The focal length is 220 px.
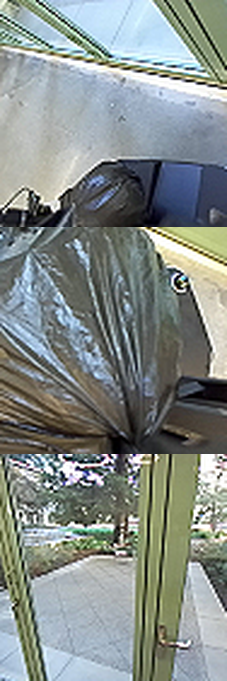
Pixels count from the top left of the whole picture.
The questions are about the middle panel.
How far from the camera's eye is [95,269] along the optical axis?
143 millimetres

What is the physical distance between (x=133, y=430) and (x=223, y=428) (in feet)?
0.34

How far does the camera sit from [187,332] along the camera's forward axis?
58.0 centimetres

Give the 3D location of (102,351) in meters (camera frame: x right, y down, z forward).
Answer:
(-0.006, 0.006, 0.123)

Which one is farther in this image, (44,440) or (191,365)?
(191,365)

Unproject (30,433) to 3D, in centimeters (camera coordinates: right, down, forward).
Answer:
(-4.9, 5.5, 12.4)

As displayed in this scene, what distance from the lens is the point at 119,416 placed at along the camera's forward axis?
11.7cm

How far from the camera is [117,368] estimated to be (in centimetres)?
12.2

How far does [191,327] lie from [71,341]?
0.56 m

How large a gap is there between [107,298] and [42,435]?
91 millimetres

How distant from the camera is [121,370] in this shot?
12.3 centimetres

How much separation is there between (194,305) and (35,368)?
0.58 meters

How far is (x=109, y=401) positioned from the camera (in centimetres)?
11.7

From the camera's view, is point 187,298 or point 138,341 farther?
point 187,298

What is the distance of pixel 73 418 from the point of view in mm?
117

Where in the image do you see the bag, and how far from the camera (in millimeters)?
[56,336], 125 millimeters

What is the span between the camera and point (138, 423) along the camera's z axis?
0.387 ft
